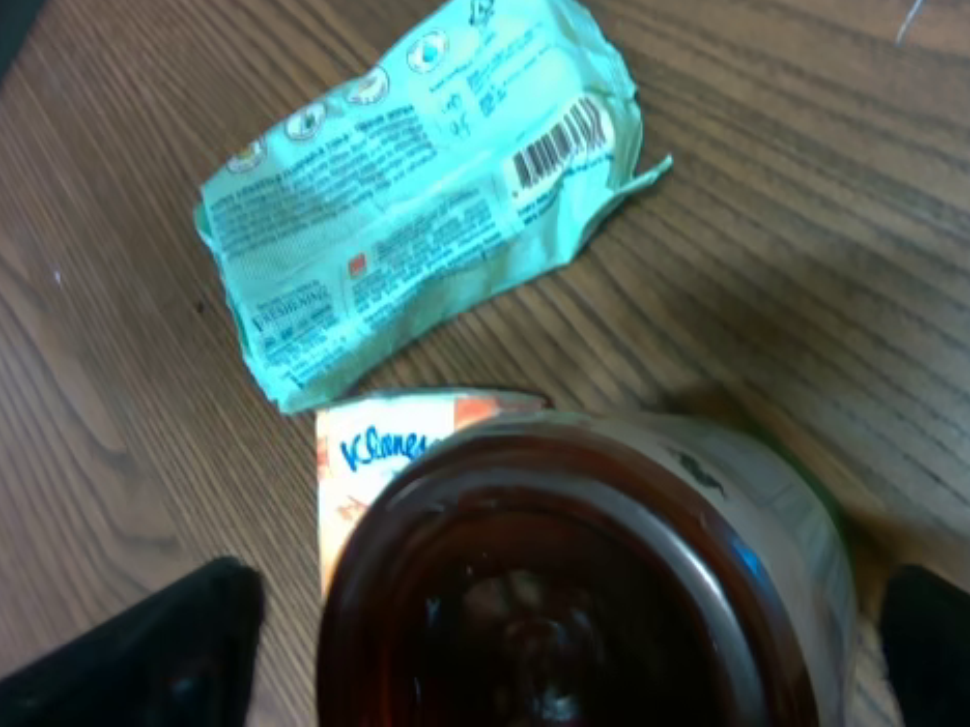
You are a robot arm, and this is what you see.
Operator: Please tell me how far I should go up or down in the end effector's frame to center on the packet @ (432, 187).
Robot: Up by 3.9 centimetres.
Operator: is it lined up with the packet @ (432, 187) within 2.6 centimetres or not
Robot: Nope.
